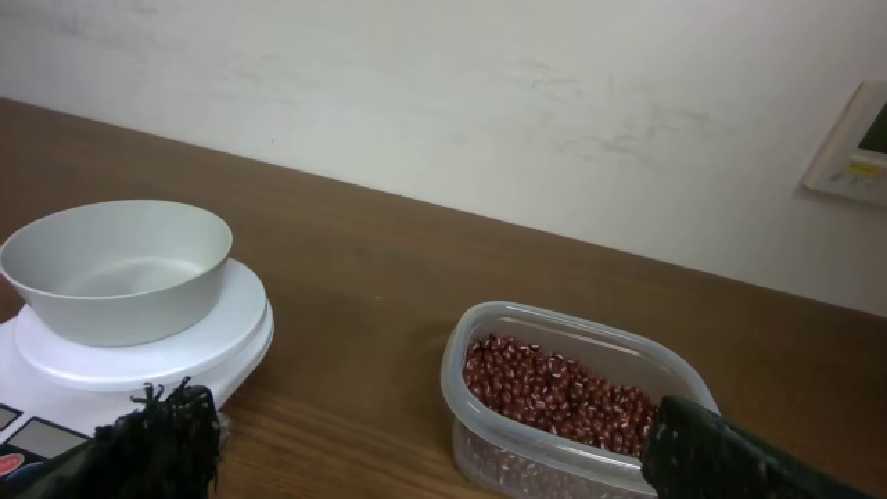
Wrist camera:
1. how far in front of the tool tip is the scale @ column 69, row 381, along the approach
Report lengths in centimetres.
12.0 centimetres
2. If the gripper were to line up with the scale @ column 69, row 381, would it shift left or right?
left
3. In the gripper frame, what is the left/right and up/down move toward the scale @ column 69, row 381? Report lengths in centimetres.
20.5 centimetres left / 9.8 centimetres down
